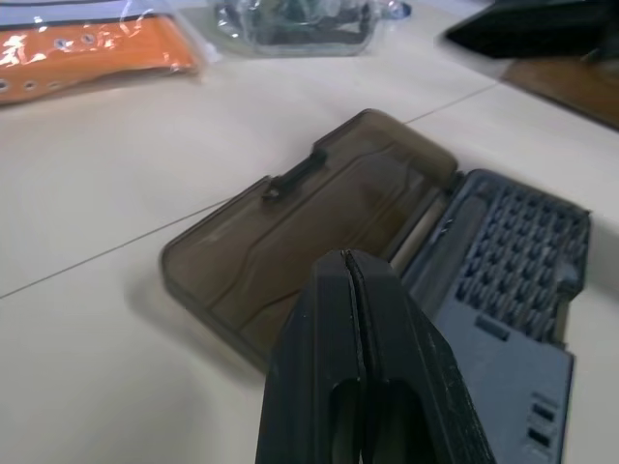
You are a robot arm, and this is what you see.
What's the distance from my viewpoint to the surface at (210,448)?
Options: 132 millimetres | 201 millimetres | 306 millimetres | 466 millimetres
132 millimetres
Which of the surface at (508,277) or the surface at (159,95) is the shorter distance from the camera?
Options: the surface at (508,277) | the surface at (159,95)
the surface at (508,277)
Could you estimate how far the surface at (175,224) is from the camera?
Options: 108 millimetres | 214 millimetres
214 millimetres
How far back from the lens is the surface at (178,62)?
Options: 713 millimetres | 1033 millimetres | 339 millimetres | 492 millimetres
339 millimetres
